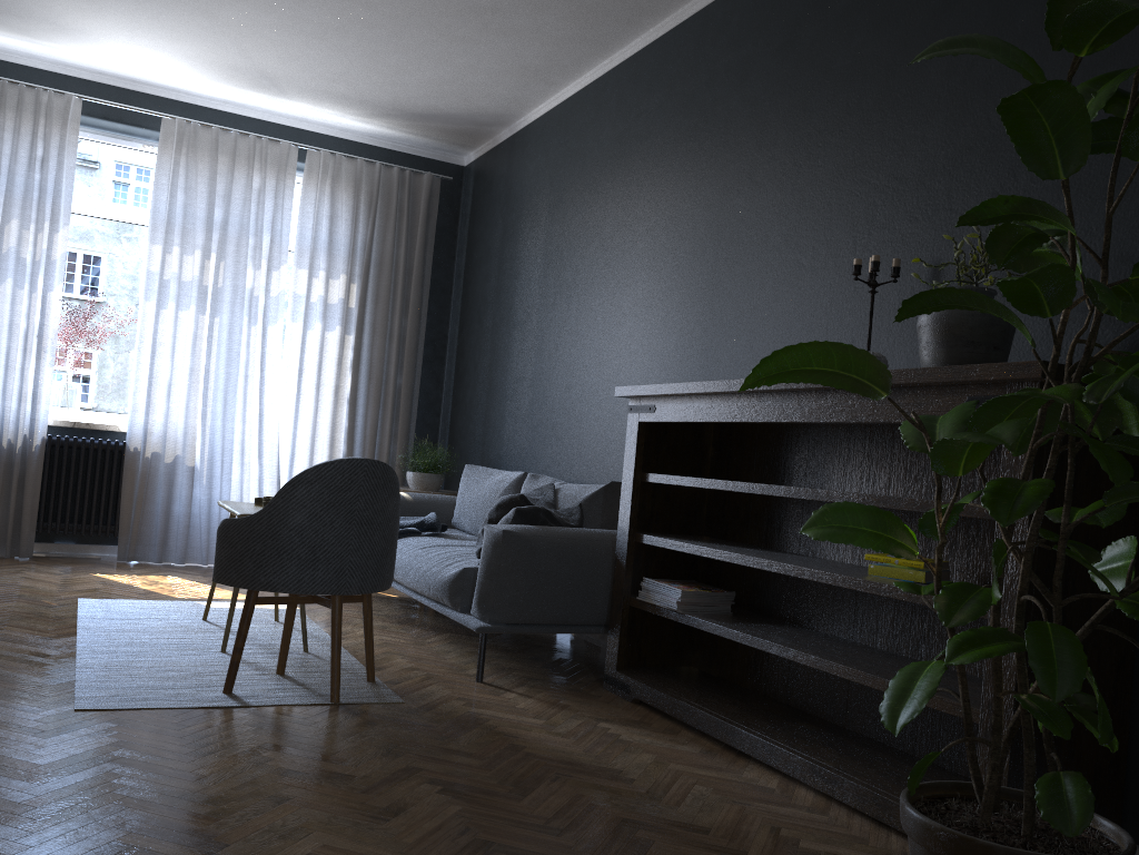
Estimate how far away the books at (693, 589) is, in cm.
361.2
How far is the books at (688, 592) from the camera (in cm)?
361.1
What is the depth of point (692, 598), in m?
3.609
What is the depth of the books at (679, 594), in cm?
361.4
